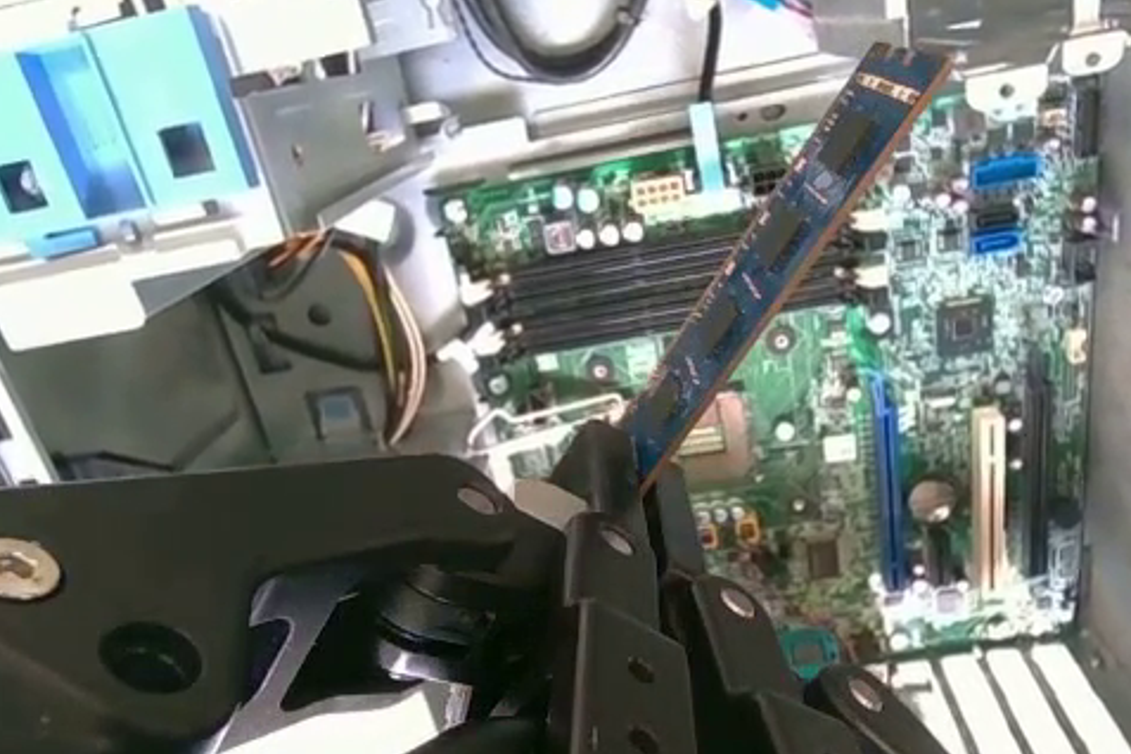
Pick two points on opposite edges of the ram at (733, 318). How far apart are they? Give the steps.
Actual size ≈ 7.0 cm
Endpoints: (635, 464), (916, 50)
Size in the image = √((916 - 635)² + (464 - 50)²) = 500 px
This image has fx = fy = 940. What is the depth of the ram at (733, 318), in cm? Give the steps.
Depth = focal length · actual size / size in the image = 940 · 7.0 / 500 = 13.2 cm
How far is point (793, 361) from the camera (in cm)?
38.0
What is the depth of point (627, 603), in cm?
10.8
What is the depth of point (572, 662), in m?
0.090
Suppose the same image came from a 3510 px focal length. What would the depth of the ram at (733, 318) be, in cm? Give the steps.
Depth = focal length · actual size / size in the image = 3510 · 7.0 / 500 = 49.1 cm
